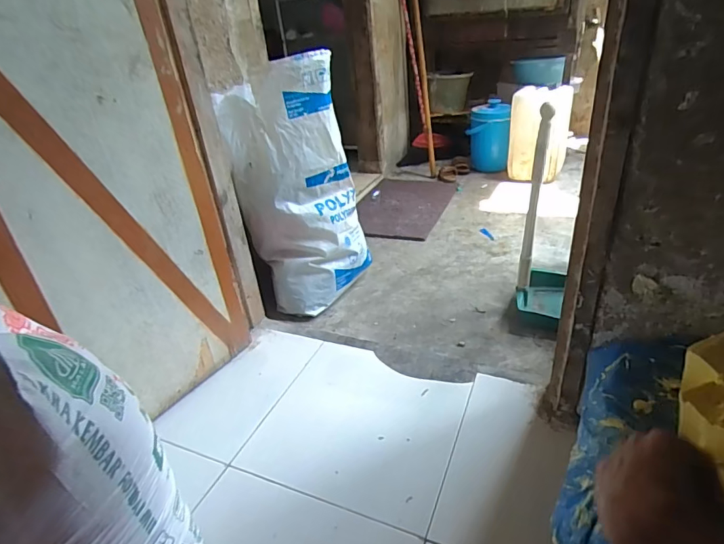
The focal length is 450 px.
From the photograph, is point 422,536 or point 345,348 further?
point 345,348

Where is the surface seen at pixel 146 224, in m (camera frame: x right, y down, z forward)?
(-0.423, -0.093, 0.880)

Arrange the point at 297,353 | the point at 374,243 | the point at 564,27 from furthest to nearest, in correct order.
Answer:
the point at 564,27, the point at 374,243, the point at 297,353

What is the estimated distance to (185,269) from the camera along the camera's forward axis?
3.176 ft

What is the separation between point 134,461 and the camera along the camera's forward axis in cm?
56.7

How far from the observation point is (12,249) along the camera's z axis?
70.1cm

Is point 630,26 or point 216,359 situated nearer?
point 630,26

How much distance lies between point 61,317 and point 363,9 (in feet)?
6.600

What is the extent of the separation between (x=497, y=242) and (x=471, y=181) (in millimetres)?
659

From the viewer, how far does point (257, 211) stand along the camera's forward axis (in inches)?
50.87

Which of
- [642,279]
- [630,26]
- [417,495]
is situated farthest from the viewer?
[417,495]

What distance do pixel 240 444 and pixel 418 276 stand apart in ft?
2.602

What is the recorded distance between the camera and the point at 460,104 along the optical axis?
8.360 ft

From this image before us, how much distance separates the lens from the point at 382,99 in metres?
2.324

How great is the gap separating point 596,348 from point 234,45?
127.7cm

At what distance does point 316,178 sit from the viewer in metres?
1.257

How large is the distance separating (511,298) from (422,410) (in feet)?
1.685

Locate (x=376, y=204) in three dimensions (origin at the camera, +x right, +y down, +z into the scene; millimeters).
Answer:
(65, -307, 2035)

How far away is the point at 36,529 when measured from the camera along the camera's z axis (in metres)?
0.446

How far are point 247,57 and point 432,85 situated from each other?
1332mm

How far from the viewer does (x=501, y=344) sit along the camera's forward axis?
3.713 feet

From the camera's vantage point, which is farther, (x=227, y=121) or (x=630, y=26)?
(x=227, y=121)

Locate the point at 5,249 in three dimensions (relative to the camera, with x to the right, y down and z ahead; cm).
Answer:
(-55.6, -3.4, 69.8)
